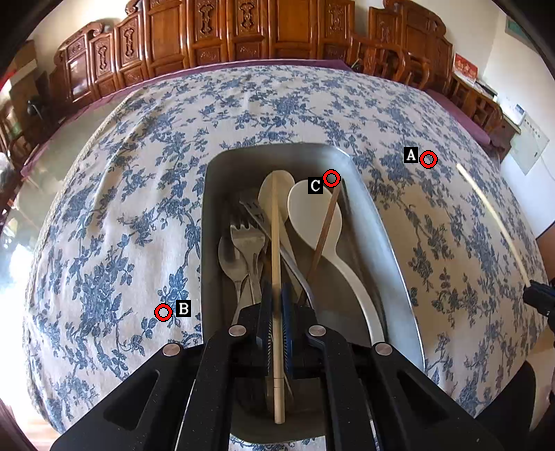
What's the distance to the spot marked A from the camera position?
26.8 centimetres

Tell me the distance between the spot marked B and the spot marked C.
19.5 centimetres

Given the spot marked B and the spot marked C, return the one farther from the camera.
the spot marked C

